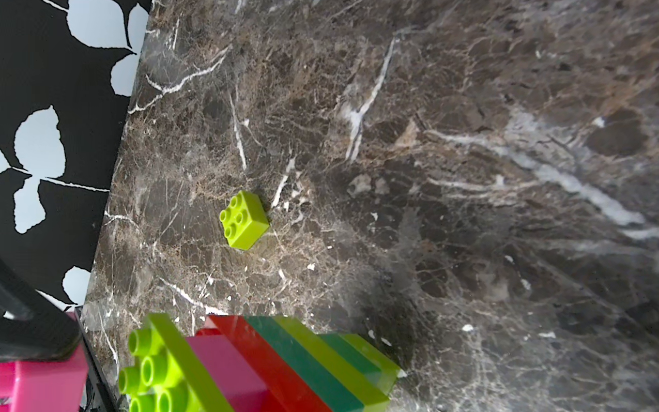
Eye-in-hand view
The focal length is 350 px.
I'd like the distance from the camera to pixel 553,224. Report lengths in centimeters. roughly 16.5 centimeters
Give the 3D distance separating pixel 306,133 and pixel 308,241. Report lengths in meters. roughly 0.077 meters
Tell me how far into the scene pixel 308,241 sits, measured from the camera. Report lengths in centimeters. roughly 24.4 centimeters
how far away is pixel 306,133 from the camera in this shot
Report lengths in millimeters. roughly 268 millimeters
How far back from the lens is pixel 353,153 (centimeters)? roughly 23.7 centimeters
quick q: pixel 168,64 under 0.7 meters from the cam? yes
